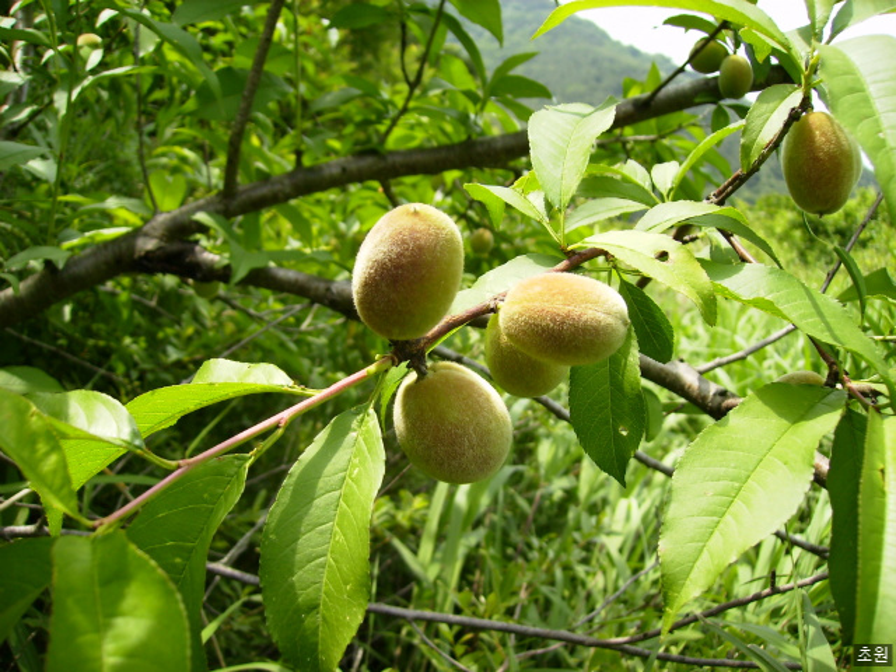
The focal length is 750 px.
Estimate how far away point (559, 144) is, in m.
0.27
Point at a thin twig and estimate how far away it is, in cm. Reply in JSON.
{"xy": [247, 436], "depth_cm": 21.5}
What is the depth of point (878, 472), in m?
0.17
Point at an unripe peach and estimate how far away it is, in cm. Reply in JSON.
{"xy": [408, 272], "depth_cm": 22.3}
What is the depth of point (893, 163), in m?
0.18
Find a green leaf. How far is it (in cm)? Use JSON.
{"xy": [741, 483], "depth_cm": 20.2}
